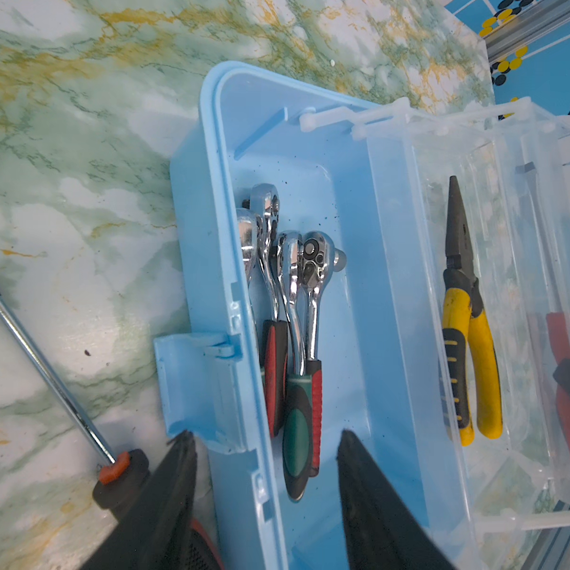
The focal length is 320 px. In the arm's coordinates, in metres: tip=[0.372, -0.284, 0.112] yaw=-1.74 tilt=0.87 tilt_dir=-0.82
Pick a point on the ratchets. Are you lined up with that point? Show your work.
Ratchets: pixel (288, 296)
Where the gripper would land if lowered vertically: (163, 399)
Offset right in the image: about 0.075 m
Offset up in the image: about 0.052 m
Image right, in the arm's axes = (cos(yaw), sin(yaw)) = (cos(-1.74), sin(-1.74)) = (-0.168, -0.986)
Image up, in the arm's axes = (-sin(yaw), cos(yaw)) = (0.986, -0.168)
Move = offset right * image right + offset up * image up = 0.075 * (-0.168, -0.986) + 0.052 * (0.986, -0.168) = (0.039, -0.083) m
Target = tip + move = (0.372, -0.284) + (0.039, -0.083) = (0.411, -0.367) m
Length of the move = sqrt(0.039^2 + (-0.083)^2) = 0.092 m
Lined up (within 0.02 m)? 0.092 >= 0.02, so no
